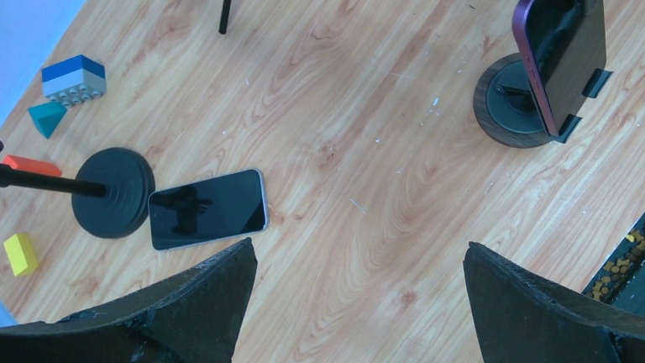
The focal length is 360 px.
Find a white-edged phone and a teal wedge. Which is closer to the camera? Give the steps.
White-edged phone: pixel (208, 208), depth ~ 40.9 cm
Teal wedge: pixel (46, 118), depth ~ 47.2 cm
Depths: 40.9 < 47.2
Closer to the camera: white-edged phone
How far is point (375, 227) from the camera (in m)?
0.369
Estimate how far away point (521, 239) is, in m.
0.335
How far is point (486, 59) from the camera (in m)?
0.361
